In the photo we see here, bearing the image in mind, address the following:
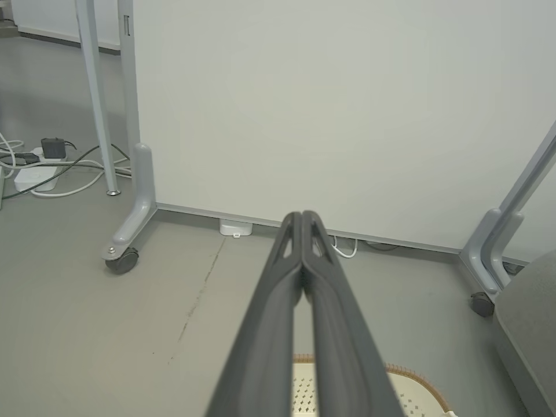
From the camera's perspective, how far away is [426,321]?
68.1cm

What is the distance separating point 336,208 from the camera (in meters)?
0.767

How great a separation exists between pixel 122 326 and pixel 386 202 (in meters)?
0.668

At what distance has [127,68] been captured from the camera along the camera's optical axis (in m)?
0.612

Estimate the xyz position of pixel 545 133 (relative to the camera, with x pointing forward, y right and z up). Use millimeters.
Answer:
(597, 650, 183)

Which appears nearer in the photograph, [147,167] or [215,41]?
[215,41]

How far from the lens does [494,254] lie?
0.799m

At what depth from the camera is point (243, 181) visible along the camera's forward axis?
2.434 ft

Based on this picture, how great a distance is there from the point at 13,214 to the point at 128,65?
54.2 centimetres

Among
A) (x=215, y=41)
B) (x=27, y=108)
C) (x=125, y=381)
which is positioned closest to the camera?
(x=125, y=381)

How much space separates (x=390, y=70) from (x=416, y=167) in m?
0.249

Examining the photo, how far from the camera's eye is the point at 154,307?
63.2 centimetres

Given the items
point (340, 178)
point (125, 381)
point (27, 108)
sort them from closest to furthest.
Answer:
point (125, 381), point (340, 178), point (27, 108)

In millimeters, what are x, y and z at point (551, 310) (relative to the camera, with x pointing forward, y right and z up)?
(448, 492, -187)

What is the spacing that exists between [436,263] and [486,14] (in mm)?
690

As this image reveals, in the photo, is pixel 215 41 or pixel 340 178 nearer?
pixel 215 41

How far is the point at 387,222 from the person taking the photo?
779mm

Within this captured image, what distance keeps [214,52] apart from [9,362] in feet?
2.212

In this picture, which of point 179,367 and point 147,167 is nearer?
point 179,367

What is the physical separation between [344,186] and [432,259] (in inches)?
16.94

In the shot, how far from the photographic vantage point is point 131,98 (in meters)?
0.646

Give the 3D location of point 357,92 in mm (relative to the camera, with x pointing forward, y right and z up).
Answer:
(593, 174, 254)

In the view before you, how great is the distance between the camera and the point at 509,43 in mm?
505
